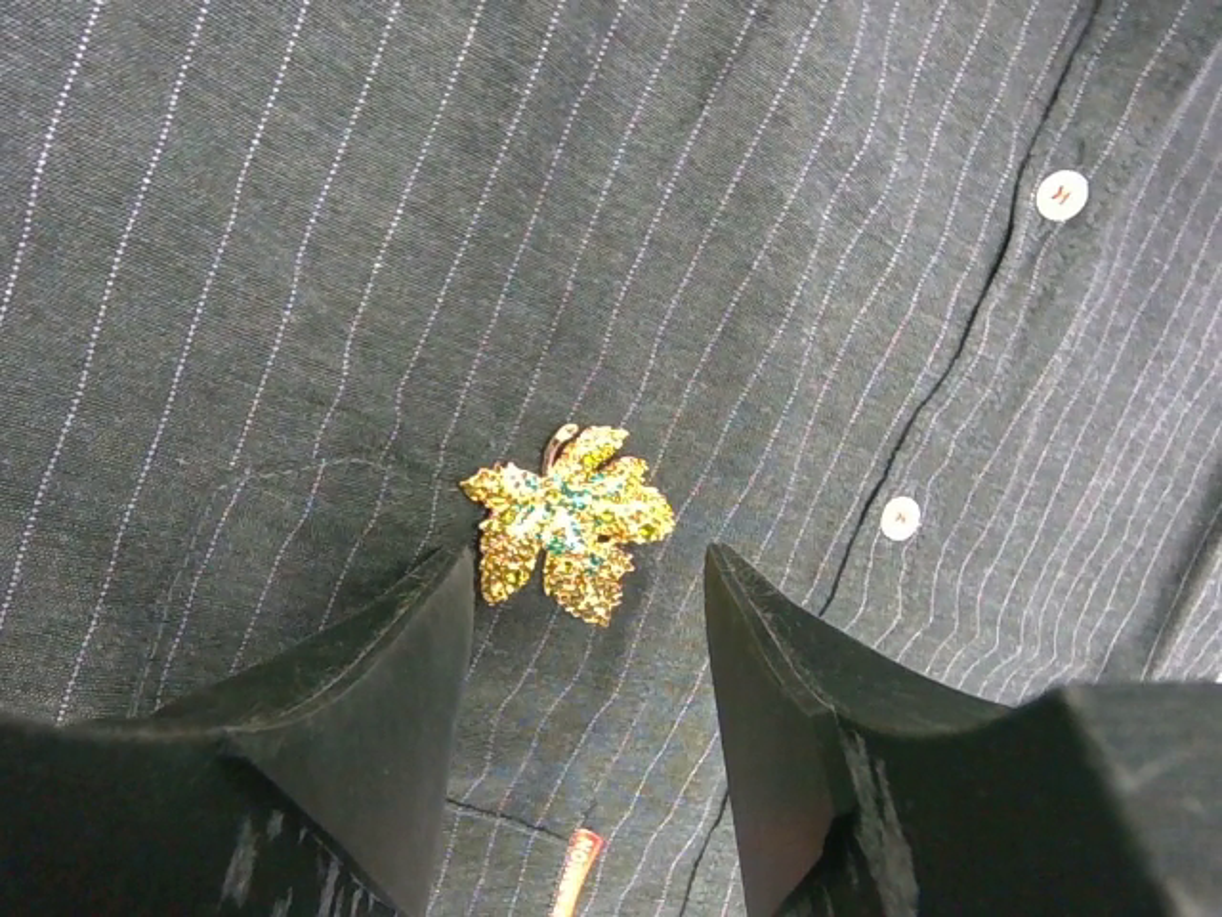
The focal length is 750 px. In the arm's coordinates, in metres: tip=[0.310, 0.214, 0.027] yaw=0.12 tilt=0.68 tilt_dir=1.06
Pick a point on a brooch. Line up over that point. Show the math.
Brooch: at (587, 505)
Going straight down, the gripper lands at: (568, 544)
Gap right in the image ≈ 0.004 m
Gap up in the image ≈ 0.008 m
Image right, in the arm's axes = (cos(yaw), sin(yaw)) = (cos(0.12), sin(0.12)) = (0.993, 0.120)
Image up, in the arm's axes = (-sin(yaw), cos(yaw)) = (-0.120, 0.993)
Move = gap right × image right + gap up × image up = 0.004 × (0.993, 0.120) + 0.008 × (-0.120, 0.993) = (0.003, 0.008) m
Goal = tip + move = (0.310, 0.214) + (0.003, 0.008) = (0.313, 0.222) m
Length of the move = √(0.003² + 0.008²) = 0.009 m
Lined up already (within 0.02 m)? 0.009 < 0.02, so yes
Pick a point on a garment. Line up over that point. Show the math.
Garment: at (333, 249)
Going straight down, the gripper lands at: (568, 544)
Gap right in the image ≈ -0.039 m
Gap up in the image ≈ 0.060 m
Image right, in the arm's axes = (cos(yaw), sin(yaw)) = (cos(0.12), sin(0.12)) = (0.993, 0.120)
Image up, in the arm's axes = (-sin(yaw), cos(yaw)) = (-0.120, 0.993)
Move = gap right × image right + gap up × image up = -0.039 × (0.993, 0.120) + 0.060 × (-0.120, 0.993) = (-0.046, 0.055) m
Goal = tip + move = (0.310, 0.214) + (-0.046, 0.055) = (0.264, 0.269) m
Length of the move = √((-0.046)² + 0.055²) = 0.072 m
Lined up already (within 0.02 m)? 0.072 ≥ 0.02, so no
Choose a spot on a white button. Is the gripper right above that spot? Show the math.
White button: at (1062, 191)
Going straight down, the gripper lands at: (568, 544)
Gap right in the image ≈ 0.135 m
Gap up in the image ≈ 0.068 m
Image right, in the arm's axes = (cos(yaw), sin(yaw)) = (cos(0.12), sin(0.12)) = (0.993, 0.120)
Image up, in the arm's axes = (-sin(yaw), cos(yaw)) = (-0.120, 0.993)
Move = gap right × image right + gap up × image up = 0.135 × (0.993, 0.120) + 0.068 × (-0.120, 0.993) = (0.126, 0.084) m
Goal = tip + move = (0.310, 0.214) + (0.126, 0.084) = (0.436, 0.298) m
Length of the move = √(0.126² + 0.084²) = 0.151 m
Lined up (within 0.02 m)? 0.151 ≥ 0.02, so no
